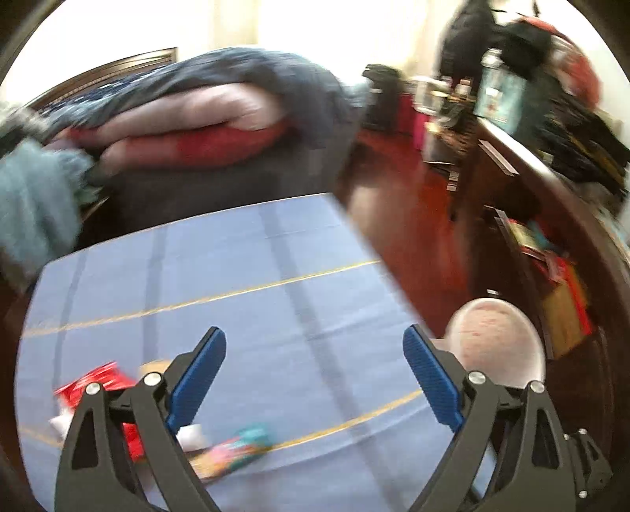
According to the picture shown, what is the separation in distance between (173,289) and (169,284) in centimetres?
1.0

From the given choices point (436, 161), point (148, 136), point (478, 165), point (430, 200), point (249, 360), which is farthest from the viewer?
point (436, 161)

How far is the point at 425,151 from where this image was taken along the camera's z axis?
1.799 m

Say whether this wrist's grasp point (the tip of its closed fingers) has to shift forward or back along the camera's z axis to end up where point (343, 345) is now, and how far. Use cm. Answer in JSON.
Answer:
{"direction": "forward", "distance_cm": 8.4}

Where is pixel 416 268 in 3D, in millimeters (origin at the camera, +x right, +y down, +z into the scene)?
(437, 27, 985)

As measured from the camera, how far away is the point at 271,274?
0.877ft

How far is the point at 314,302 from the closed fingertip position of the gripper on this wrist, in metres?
0.116

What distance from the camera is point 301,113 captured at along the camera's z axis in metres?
0.365

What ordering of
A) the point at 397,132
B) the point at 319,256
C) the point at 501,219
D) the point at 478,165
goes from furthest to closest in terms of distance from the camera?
the point at 397,132
the point at 478,165
the point at 501,219
the point at 319,256

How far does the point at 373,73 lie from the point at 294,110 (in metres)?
2.291

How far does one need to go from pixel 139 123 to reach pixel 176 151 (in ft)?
0.498

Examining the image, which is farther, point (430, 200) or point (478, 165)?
point (430, 200)

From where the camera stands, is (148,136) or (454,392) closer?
(454,392)

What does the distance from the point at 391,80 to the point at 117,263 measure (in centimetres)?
265.3

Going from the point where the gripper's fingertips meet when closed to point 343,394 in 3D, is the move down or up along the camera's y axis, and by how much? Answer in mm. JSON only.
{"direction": "down", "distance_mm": 77}

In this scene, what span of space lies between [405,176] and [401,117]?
3.644ft

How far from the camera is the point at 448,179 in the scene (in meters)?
1.630

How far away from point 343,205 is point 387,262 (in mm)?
422

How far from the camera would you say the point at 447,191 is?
4.898 feet

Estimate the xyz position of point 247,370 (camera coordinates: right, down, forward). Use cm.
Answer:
(-6.1, 9.6, 19.1)

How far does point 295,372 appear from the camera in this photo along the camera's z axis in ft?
0.637

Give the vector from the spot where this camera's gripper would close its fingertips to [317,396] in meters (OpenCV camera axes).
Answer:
(0.002, 0.078, 0.050)

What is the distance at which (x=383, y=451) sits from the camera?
14.6 centimetres

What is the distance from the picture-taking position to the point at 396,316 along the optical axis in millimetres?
238

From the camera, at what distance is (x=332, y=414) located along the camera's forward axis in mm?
170

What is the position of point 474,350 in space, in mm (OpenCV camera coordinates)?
(364, 203, 440)

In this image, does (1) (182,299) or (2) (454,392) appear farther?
(1) (182,299)
